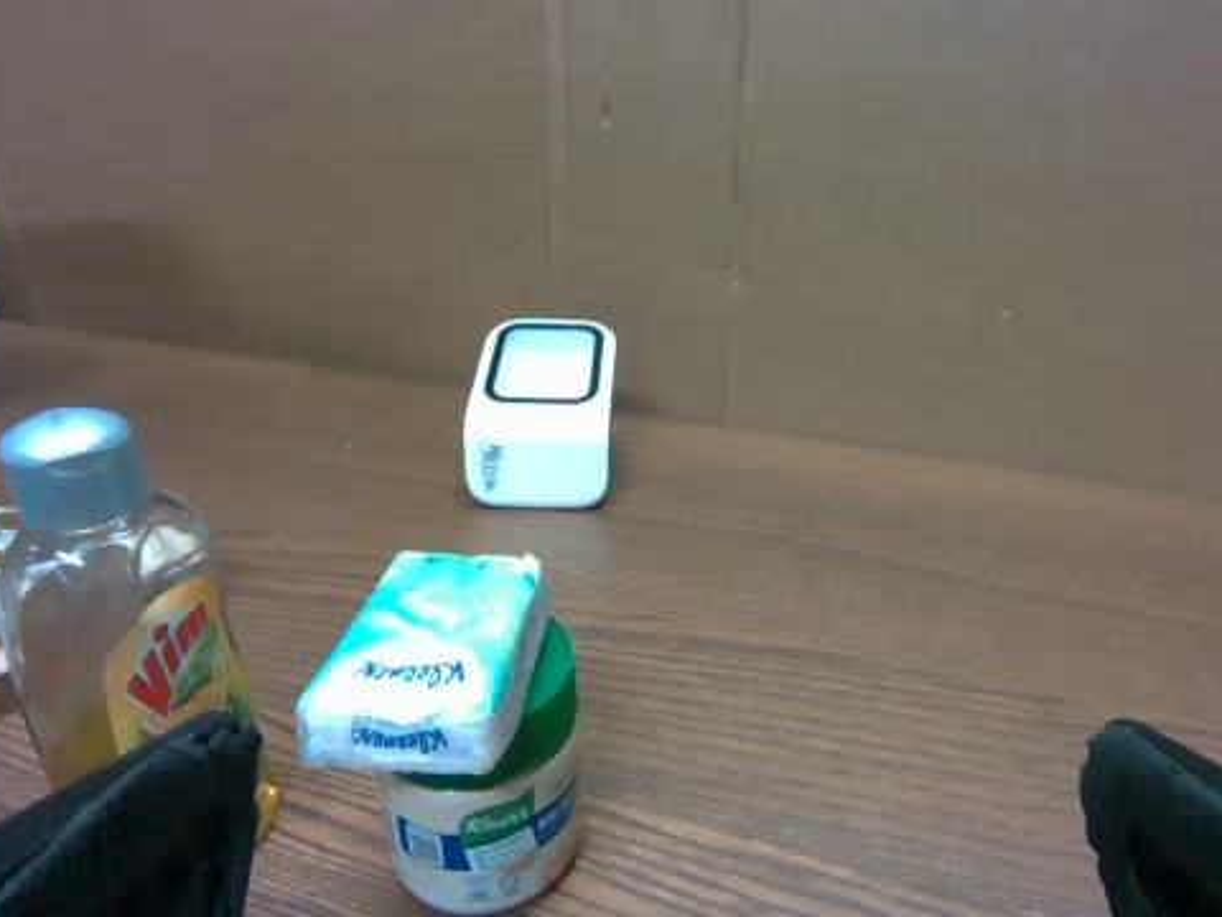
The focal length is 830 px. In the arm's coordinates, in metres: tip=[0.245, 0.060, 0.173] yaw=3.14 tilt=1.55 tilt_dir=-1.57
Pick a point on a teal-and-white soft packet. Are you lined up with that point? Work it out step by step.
Teal-and-white soft packet: at (426, 655)
Where the gripper would land if lowered straight down: below the image
Error right in the image ≈ -0.069 m
Error up in the image ≈ 0.105 m
Image right, in the arm's axes = (cos(yaw), sin(yaw)) = (cos(3.14), sin(3.14)) = (-1.000, 0.002)
Image up, in the arm's axes = (-sin(yaw), cos(yaw)) = (-0.002, -1.000)
Move = error right · image right + error up · image up = -0.069 · (-1.000, 0.002) + 0.105 · (-0.002, -1.000) = (0.069, -0.105) m
Goal = tip + move = (0.245, 0.060) + (0.069, -0.105) = (0.314, -0.045) m
Length of the move = √(0.069² + (-0.105)²) = 0.126 m
Lined up (within 0.02 m)? 0.126 ≥ 0.02, so no
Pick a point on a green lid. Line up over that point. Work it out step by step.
Green lid: at (553, 699)
Where the gripper would land if lowered straight down: below the image
Error right in the image ≈ -0.038 m
Error up in the image ≈ 0.123 m
Image right, in the arm's axes = (cos(yaw), sin(yaw)) = (cos(3.14), sin(3.14)) = (-1.000, 0.002)
Image up, in the arm's axes = (-sin(yaw), cos(yaw)) = (-0.002, -1.000)
Move = error right · image right + error up · image up = -0.038 · (-1.000, 0.002) + 0.123 · (-0.002, -1.000) = (0.038, -0.123) m
Goal = tip + move = (0.245, 0.060) + (0.038, -0.123) = (0.283, -0.063) m
Length of the move = √(0.038² + (-0.123)²) = 0.129 m
Lined up before the move (within 0.02 m)? 0.129 ≥ 0.02, so no
